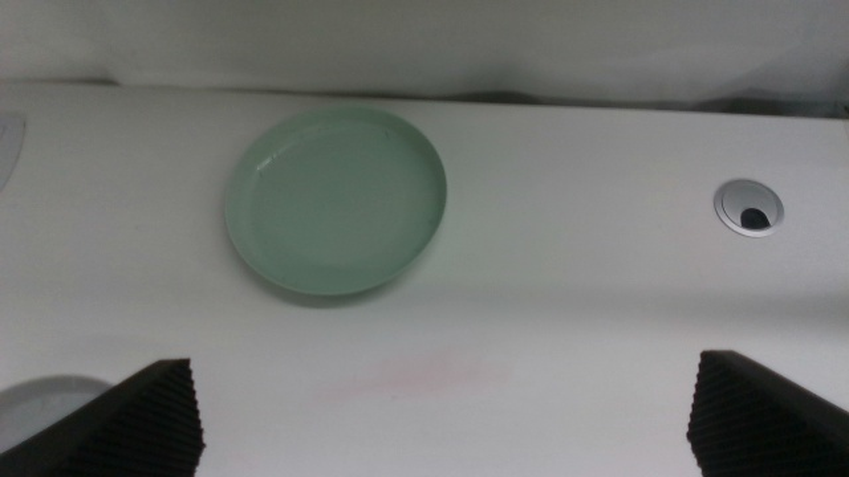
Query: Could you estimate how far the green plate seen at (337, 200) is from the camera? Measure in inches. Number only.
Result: 21.2
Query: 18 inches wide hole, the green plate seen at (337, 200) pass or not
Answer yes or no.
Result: Yes.
